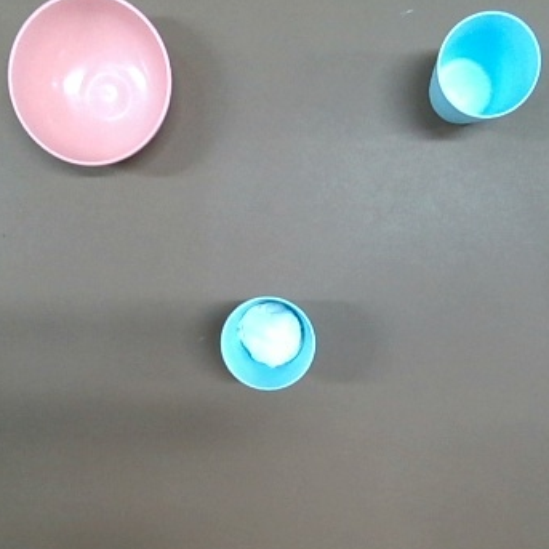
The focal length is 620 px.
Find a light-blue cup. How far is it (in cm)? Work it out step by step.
Location: (487, 69)
Edges: (484, 12), (484, 119)
Size in the image = 119 − 12 = 107 px
Real size ≈ 8.8 cm
Depth = focal length × real size ÷ size in the image = 620 × 8.8 ÷ 107 = 51.0 cm
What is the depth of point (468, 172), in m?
0.546
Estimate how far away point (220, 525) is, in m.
0.614
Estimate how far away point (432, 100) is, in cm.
52.5
